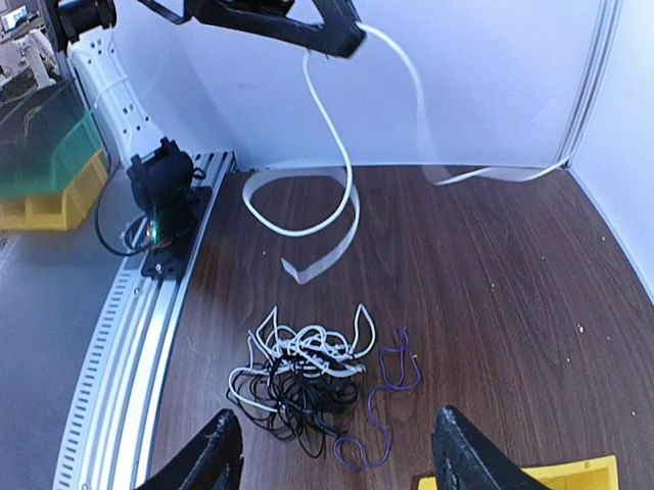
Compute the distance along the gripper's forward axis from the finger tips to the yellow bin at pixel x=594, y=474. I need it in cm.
4 cm
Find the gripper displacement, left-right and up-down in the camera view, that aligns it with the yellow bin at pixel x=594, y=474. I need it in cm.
right by 23 cm, down by 18 cm
